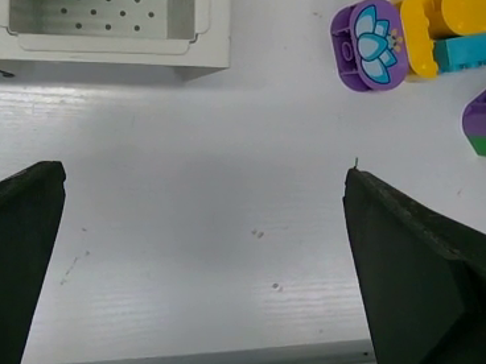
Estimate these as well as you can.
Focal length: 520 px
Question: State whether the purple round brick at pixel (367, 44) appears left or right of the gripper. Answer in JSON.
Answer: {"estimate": "right"}

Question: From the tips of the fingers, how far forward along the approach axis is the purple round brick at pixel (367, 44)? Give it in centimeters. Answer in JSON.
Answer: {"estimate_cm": 17.7}

